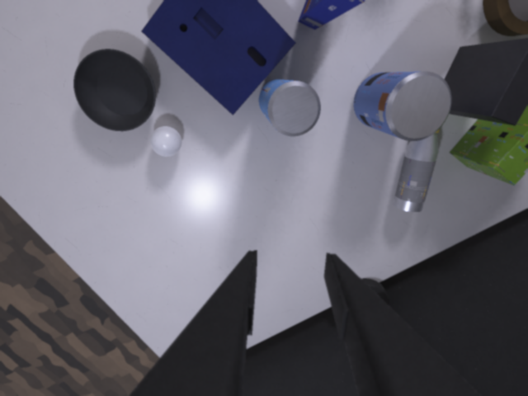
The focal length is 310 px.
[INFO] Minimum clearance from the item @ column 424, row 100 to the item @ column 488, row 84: 4.3 cm
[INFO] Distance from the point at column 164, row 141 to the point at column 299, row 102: 18.8 cm
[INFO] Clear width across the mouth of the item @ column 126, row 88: 9.1 cm
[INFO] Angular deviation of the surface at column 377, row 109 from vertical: 0°
